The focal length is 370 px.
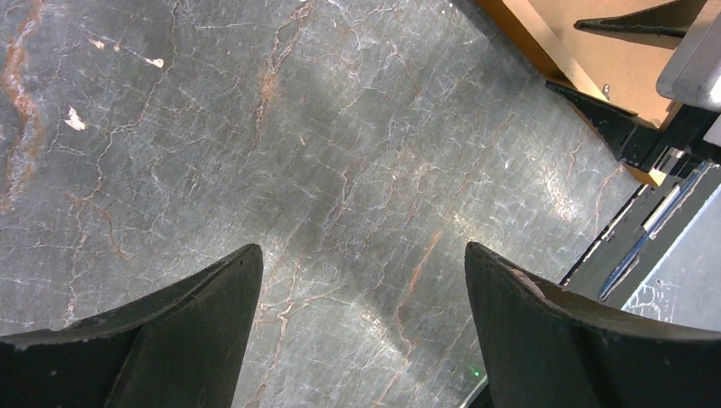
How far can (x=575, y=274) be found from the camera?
38.8 cm

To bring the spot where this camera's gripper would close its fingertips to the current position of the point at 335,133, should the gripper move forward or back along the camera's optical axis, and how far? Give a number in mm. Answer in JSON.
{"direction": "forward", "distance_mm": 86}

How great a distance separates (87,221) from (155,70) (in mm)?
86

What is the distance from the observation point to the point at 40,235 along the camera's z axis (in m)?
0.18

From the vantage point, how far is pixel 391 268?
283mm

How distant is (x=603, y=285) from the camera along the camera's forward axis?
0.41 meters

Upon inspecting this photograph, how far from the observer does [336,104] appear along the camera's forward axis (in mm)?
230

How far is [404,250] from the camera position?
0.28 m

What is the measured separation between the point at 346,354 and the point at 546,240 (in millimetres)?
218

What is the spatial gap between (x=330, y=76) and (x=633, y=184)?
14.01 inches

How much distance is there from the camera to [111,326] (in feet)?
0.23

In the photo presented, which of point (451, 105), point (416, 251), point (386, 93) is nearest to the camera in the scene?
point (386, 93)

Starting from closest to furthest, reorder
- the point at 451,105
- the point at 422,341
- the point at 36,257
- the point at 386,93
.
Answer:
the point at 36,257, the point at 386,93, the point at 451,105, the point at 422,341

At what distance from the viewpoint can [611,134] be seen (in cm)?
21.9

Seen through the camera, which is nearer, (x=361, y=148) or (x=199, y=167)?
(x=199, y=167)

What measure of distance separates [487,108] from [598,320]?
9.31 inches

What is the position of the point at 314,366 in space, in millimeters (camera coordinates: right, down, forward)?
(-39, 122, 276)

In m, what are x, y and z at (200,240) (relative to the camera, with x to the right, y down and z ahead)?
(-0.098, 0.021, 0.217)

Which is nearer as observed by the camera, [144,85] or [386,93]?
[144,85]

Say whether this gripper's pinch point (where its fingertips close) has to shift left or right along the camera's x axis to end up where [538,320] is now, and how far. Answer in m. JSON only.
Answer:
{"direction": "right", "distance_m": 0.042}

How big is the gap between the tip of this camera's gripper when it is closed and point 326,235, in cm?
10.6

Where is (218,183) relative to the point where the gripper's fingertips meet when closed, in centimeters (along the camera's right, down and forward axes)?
(-8.4, -3.1, 6.4)

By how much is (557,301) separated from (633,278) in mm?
447

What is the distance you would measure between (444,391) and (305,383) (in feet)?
0.48

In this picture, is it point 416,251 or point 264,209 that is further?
point 416,251

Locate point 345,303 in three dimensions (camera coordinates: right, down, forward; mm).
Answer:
(-15, 73, 273)

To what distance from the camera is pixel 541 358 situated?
8.4 cm
